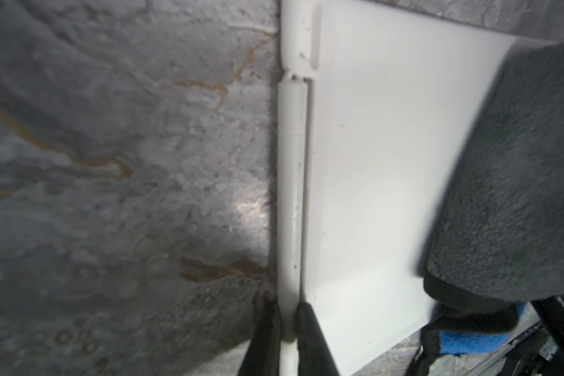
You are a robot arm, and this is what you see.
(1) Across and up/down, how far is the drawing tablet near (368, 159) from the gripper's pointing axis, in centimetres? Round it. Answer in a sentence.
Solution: Move 3 centimeters right and 5 centimeters up.
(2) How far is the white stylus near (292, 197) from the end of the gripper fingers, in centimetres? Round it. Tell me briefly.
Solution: Something like 5 centimeters.
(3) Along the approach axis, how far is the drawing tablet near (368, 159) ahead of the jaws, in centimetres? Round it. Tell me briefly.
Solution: Approx. 2 centimeters.
